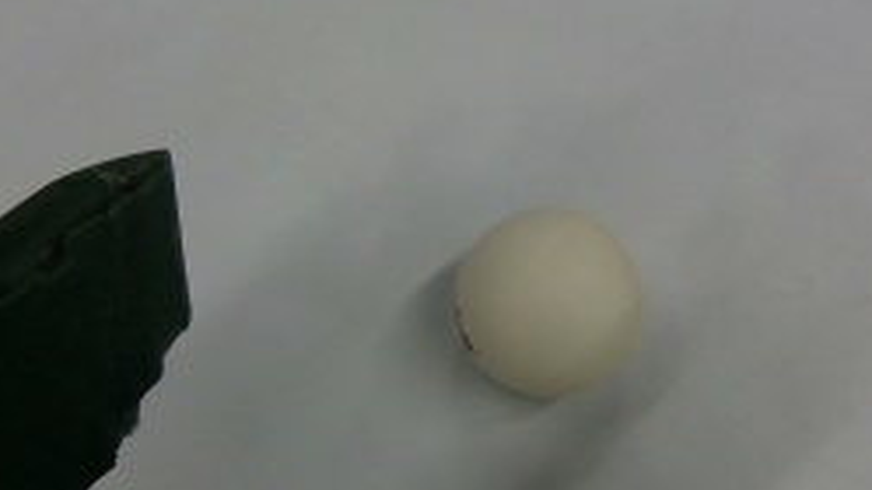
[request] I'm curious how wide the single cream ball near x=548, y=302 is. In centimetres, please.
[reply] 3.9cm or so.
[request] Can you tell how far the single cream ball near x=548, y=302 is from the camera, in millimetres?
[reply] Depth: 150mm.
